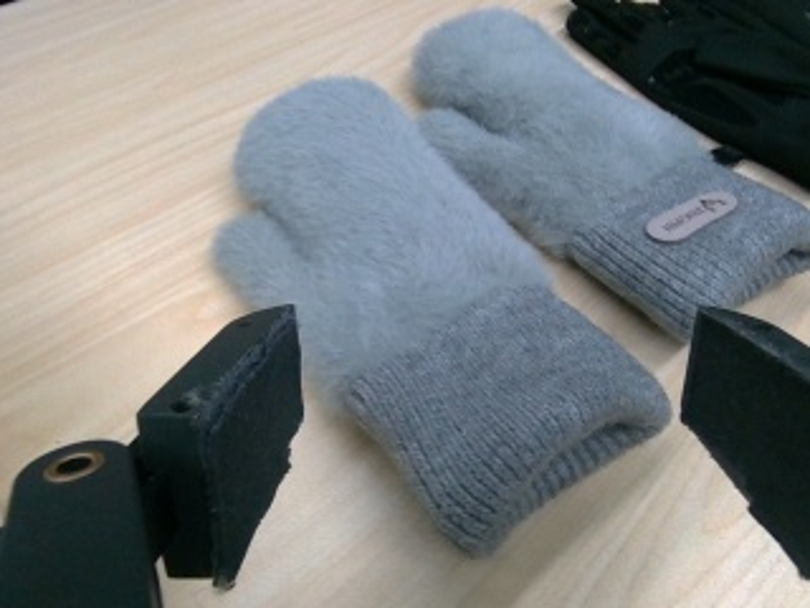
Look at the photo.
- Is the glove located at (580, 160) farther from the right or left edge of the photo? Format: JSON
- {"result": "left"}
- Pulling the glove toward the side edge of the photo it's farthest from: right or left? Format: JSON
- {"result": "left"}
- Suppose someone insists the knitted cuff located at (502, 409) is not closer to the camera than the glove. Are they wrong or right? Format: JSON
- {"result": "wrong"}
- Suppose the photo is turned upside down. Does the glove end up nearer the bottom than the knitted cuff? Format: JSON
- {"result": "yes"}
